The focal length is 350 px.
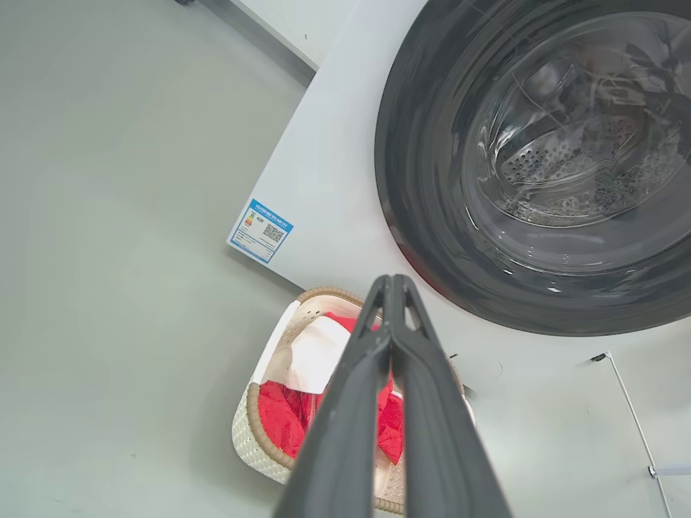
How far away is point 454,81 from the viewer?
1.141ft

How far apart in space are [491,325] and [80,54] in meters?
0.925

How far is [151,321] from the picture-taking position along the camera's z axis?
51.4cm

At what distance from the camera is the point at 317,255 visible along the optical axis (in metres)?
0.570

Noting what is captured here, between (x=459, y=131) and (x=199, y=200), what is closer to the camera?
(x=459, y=131)

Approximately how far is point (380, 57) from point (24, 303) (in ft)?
1.641

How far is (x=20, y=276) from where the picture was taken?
18.12 inches

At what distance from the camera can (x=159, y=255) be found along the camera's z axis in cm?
57.8

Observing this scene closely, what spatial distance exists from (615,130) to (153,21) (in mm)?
1058

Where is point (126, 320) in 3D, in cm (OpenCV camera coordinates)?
(-29.2, 8.3, 49.7)

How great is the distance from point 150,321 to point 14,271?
0.530 feet

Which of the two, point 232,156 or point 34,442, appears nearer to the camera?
point 34,442

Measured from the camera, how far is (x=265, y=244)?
1.924 ft

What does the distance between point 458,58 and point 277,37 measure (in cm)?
92.9

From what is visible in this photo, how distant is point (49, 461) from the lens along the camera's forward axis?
1.226ft

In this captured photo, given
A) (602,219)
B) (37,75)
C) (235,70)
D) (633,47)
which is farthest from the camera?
(235,70)

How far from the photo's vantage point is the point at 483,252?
18.21 inches

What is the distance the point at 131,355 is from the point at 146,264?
14.4 cm

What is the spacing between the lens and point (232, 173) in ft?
2.515

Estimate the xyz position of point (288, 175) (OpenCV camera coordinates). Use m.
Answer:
(-0.074, -0.112, 0.492)

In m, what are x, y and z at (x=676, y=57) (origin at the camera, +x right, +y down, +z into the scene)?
(0.318, -0.197, 0.296)

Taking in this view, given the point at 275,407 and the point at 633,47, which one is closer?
the point at 633,47

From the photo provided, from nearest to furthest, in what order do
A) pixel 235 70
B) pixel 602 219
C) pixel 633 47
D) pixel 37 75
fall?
pixel 633 47 < pixel 602 219 < pixel 37 75 < pixel 235 70
